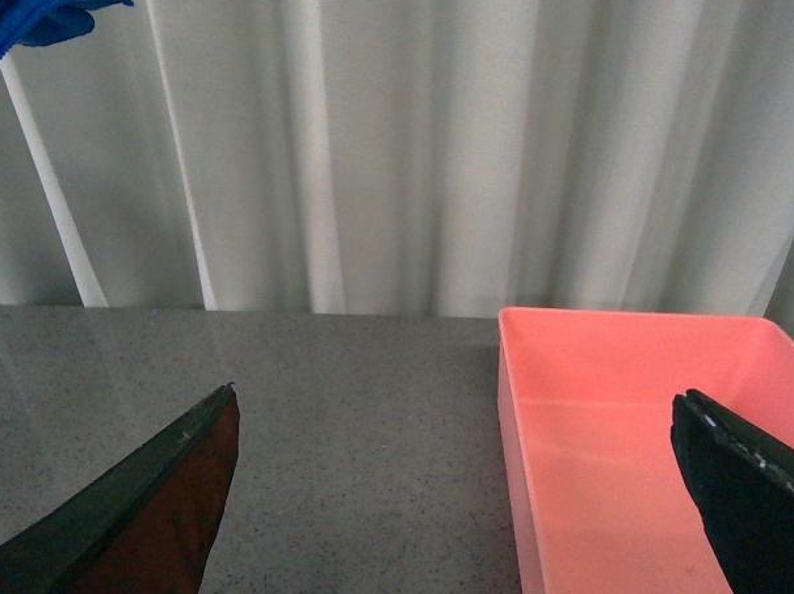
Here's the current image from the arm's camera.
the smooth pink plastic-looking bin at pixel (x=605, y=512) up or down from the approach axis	down
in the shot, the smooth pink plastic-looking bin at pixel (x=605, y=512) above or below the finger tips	below
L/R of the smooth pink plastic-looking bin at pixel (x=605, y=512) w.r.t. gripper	right
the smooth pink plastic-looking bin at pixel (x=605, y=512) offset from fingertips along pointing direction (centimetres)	19.0
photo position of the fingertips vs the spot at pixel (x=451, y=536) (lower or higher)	higher
